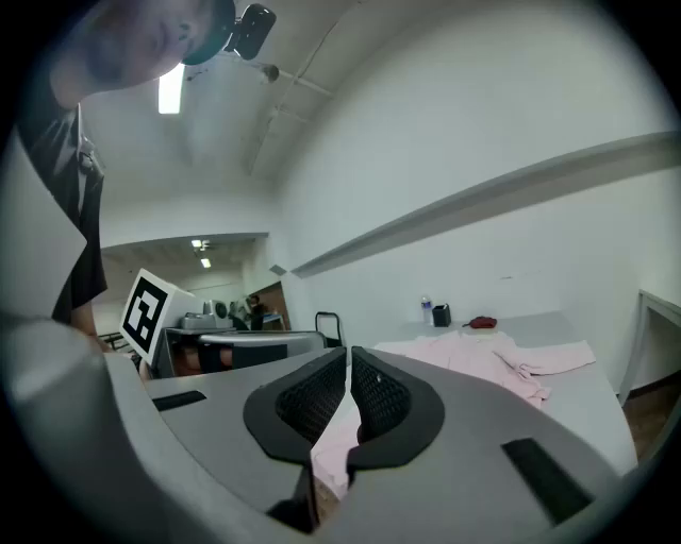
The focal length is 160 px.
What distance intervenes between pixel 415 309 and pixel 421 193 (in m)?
0.775

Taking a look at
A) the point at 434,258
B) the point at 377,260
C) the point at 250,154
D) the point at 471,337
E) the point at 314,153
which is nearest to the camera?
the point at 471,337

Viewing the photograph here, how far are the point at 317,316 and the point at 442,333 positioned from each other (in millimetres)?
1586

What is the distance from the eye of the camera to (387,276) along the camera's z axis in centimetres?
123.3

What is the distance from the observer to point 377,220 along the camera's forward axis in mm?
1056

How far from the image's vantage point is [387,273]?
1229 millimetres

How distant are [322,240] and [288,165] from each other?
137.1 cm

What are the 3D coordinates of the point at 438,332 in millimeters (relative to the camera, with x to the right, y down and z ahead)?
(546, 360, 843)

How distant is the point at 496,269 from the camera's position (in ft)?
2.263

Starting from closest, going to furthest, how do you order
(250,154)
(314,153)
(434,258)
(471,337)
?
1. (471,337)
2. (434,258)
3. (314,153)
4. (250,154)

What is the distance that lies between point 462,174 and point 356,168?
765 millimetres

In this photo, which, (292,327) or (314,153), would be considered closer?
(314,153)

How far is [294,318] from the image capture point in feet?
7.541

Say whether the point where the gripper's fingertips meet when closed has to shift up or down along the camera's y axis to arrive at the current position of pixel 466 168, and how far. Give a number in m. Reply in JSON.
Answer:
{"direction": "up", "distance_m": 0.563}

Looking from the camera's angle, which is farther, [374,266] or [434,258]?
[374,266]

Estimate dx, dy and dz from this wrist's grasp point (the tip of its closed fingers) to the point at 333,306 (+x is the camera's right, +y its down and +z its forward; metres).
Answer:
(-0.142, 0.353, 1.710)

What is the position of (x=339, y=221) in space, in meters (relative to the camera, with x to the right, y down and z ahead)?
(-0.056, -0.424, 1.329)

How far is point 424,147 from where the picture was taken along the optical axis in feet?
2.396

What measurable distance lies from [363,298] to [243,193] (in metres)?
2.263

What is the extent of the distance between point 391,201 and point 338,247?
627 mm

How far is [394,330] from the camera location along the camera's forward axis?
125.3 centimetres

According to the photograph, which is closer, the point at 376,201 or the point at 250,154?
the point at 376,201

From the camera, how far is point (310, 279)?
2111 millimetres

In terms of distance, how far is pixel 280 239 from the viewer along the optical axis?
7.432 ft

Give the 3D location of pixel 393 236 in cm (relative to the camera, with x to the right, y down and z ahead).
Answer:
(34.3, -25.8, 114.5)

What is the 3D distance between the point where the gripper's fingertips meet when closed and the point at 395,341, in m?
0.920

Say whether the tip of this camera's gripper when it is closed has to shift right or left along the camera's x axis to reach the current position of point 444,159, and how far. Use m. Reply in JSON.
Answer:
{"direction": "right", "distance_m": 0.523}
